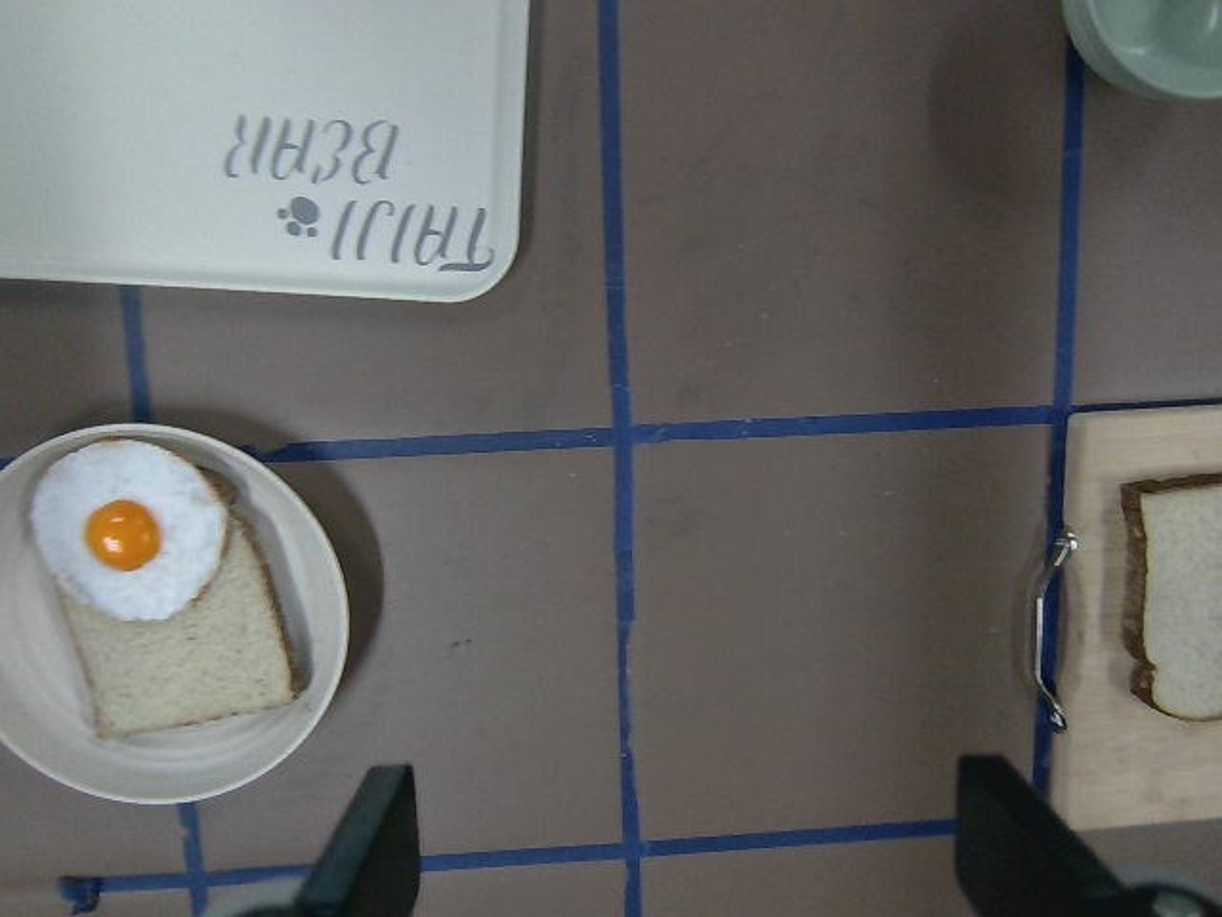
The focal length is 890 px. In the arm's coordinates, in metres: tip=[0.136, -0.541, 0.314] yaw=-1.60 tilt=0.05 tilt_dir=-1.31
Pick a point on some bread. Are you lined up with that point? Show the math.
Bread: at (1173, 516)
Going straight down, the gripper lands at: (611, 512)
Offset right in the picture ≈ 0.288 m
Offset up in the picture ≈ -0.008 m
Picture right, in the arm's axes = (cos(yaw), sin(yaw)) = (cos(-1.60), sin(-1.60)) = (-0.029, -1.000)
Picture up, in the arm's axes = (-sin(yaw), cos(yaw)) = (1.000, -0.029)
Move = offset right × picture right + offset up × picture up = 0.288 × (-0.029, -1.000) + (-0.008) × (1.000, -0.029) = (-0.016, -0.288) m
Target = tip + move = (0.136, -0.541) + (-0.016, -0.288) = (0.120, -0.829) m
Distance to move = √((-0.016)² + (-0.288)²) = 0.288 m
Lined up (within 0.02 m)? 0.288 ≥ 0.02, so no
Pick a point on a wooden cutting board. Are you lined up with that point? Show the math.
Wooden cutting board: at (1131, 765)
Going straight down, the gripper lands at: (611, 512)
Offset right in the picture ≈ 0.287 m
Offset up in the picture ≈ -0.151 m
Picture right, in the arm's axes = (cos(yaw), sin(yaw)) = (cos(-1.60), sin(-1.60)) = (-0.029, -1.000)
Picture up, in the arm's axes = (-sin(yaw), cos(yaw)) = (1.000, -0.029)
Move = offset right × picture right + offset up × picture up = 0.287 × (-0.029, -1.000) + (-0.151) × (1.000, -0.029) = (-0.159, -0.283) m
Target = tip + move = (0.136, -0.541) + (-0.159, -0.283) = (-0.023, -0.824) m
Distance to move = √((-0.159)² + (-0.283)²) = 0.325 m
Lined up (within 0.02 m)? 0.325 ≥ 0.02, so no
